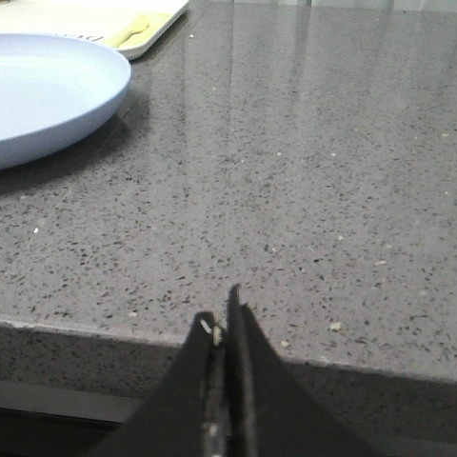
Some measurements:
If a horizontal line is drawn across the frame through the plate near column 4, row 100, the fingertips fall below it.
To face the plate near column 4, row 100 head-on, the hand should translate 16 centimetres to the left and 3 centimetres up.
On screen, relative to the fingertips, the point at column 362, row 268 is higher.
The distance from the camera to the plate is 35 centimetres.
